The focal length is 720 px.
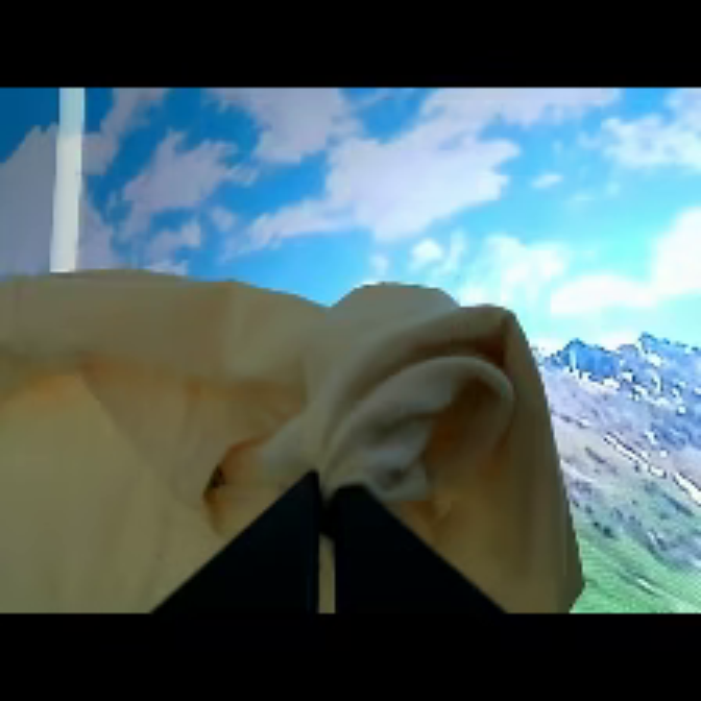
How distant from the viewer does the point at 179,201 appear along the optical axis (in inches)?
19.87

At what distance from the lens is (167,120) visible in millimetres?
528

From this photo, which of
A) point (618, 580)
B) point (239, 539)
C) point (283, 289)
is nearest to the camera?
point (239, 539)

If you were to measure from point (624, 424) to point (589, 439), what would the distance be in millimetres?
17

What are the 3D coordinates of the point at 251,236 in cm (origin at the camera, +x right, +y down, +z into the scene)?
(-3.5, -10.1, 46.7)

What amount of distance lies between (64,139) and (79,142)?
0.020 metres

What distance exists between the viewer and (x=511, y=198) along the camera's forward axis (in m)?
0.386

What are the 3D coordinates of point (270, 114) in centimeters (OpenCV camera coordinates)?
(-2.4, -18.5, 48.0)

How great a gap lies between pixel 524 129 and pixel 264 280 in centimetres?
17.4

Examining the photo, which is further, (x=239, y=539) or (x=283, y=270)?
(x=283, y=270)

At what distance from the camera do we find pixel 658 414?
13.02 inches

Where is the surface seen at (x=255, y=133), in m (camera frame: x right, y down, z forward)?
(-0.035, -0.174, 0.484)

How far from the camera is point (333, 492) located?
0.151 m

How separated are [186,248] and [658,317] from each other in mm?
300

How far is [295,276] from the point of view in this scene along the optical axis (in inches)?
17.49

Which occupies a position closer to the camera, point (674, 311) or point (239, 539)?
point (239, 539)

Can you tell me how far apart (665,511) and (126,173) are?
1.395 feet

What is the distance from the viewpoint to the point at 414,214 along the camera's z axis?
41.2cm

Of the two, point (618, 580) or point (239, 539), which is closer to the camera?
point (239, 539)

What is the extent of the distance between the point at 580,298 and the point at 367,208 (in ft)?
0.453

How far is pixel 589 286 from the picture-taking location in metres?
0.357

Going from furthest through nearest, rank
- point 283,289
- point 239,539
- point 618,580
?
point 283,289 > point 618,580 > point 239,539

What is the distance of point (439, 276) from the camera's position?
0.397m
